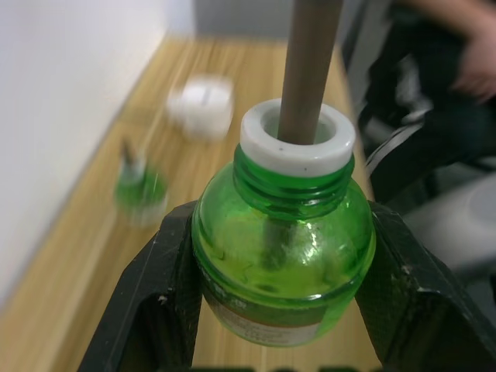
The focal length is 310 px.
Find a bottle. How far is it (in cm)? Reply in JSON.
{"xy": [283, 232], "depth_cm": 6.2}
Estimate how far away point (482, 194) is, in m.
0.332
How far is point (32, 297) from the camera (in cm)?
24.8
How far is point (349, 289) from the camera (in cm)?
6.6
